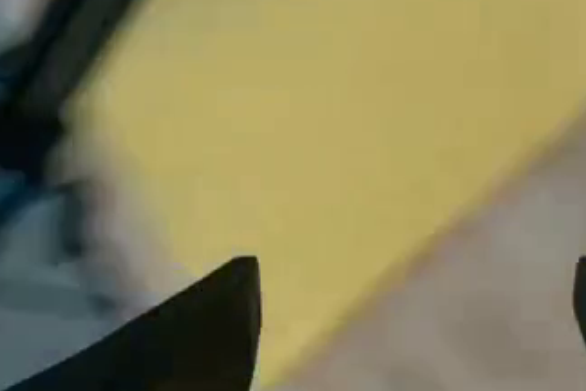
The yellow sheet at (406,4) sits 183 mm from the gripper's fingertips.
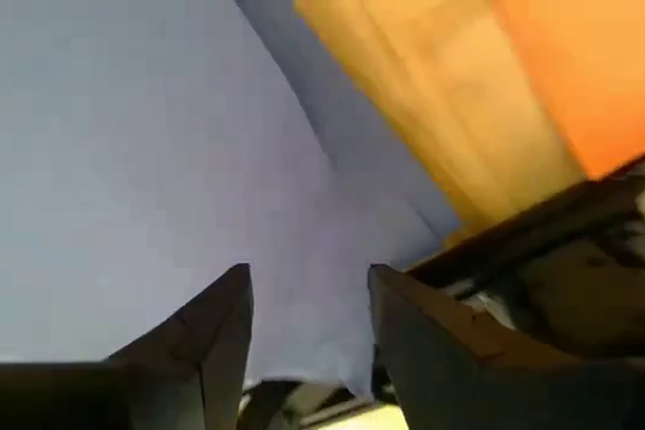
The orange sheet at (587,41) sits 141 mm from the gripper's fingertips.
